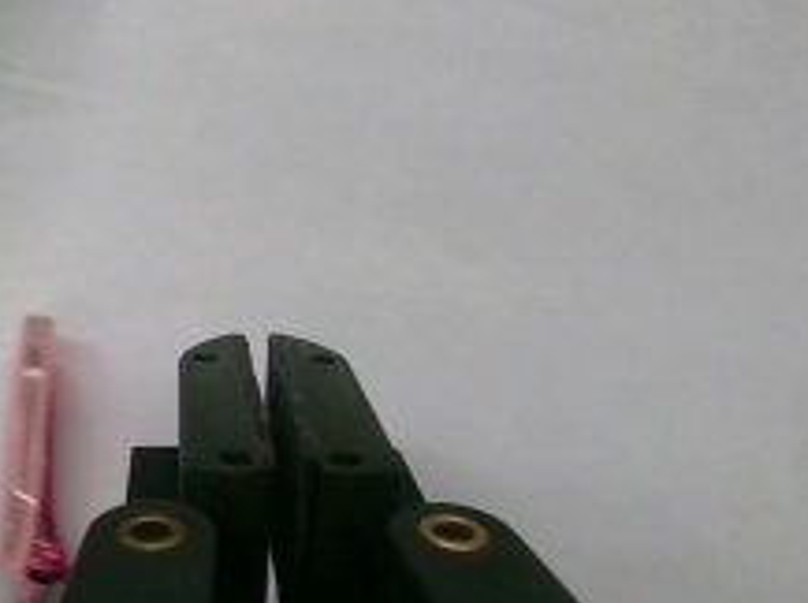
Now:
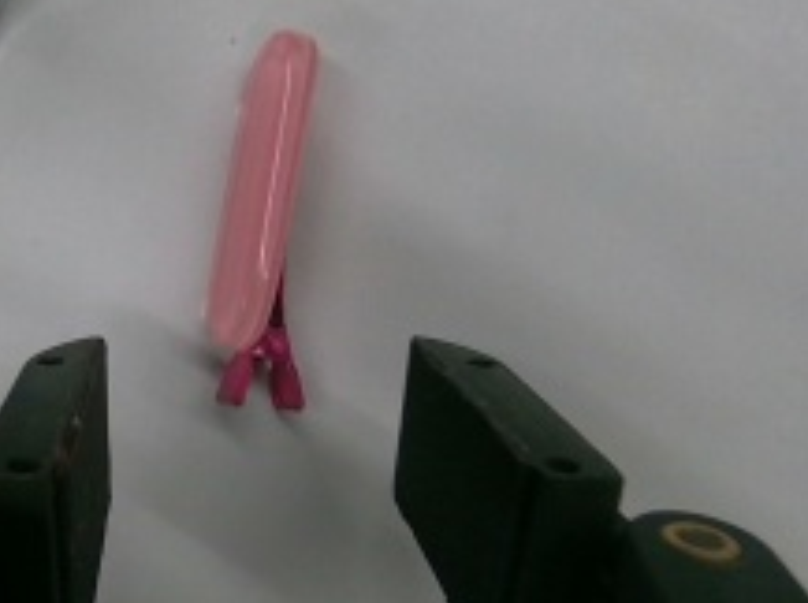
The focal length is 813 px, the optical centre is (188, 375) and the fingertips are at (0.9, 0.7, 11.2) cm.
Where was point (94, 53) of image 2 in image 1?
out of view
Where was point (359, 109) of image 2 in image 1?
[112, 369]
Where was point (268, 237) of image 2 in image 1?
[36, 468]
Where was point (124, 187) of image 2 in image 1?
out of view
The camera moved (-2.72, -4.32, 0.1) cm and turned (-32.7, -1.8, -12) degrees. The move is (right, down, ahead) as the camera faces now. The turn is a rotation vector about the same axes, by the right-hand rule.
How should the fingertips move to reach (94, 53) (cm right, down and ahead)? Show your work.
Match in image 1: out of view, so can't triangulate
Depth ~ 12.6 cm
Right of the camera = (x - centre x) * depth / focal length = (94 - 188) * 12.6 / 813 = -1.5 cm
Down from the camera = (y - centre y) * depth / focal length = (53 - 375) * 12.6 / 813 = -5.0 cm
From the fingertips = (right, down, depth) - fingertips = (-1.5, -5.0, 12.6) - (0.9, 0.7, 11.2) = (-2.4, -5.7, 1.4) cm
Between the fingers? no
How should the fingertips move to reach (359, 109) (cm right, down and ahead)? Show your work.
Match in image 1: (112, 369)
Lens distortion: small
Without the rotation = (112, 369) rotated by (32.7, 1.8, 12) degrees = (185, -168)
Parallax in y = -168 - 109 = -277 px
Pixels from centre = -168 - 375 = -543 px
Depth = (focal length * move down - pixels from centre * move ahead) / parallax = (813 * (-4.32) - (-543) * 0.1) / (-277) = (-3512.16 - (-54.3)) / (-277) = -3457.86 / (-277) = 12.5 cm
Right of the camera = (x - centre x) * depth / focal length = (359 - 188) * 12.5 / 813 = 2.6 cm
Down from the camera = (y - centre y) * depth / focal length = (109 - 375) * 12.5 / 813 = -4.1 cm
From the fingertips = (right, down, depth) - fingertips = (2.6, -4.1, 12.5) - (0.9, 0.7, 11.2) = (1.7, -4.8, 1.3) cm
Between the fingers? no
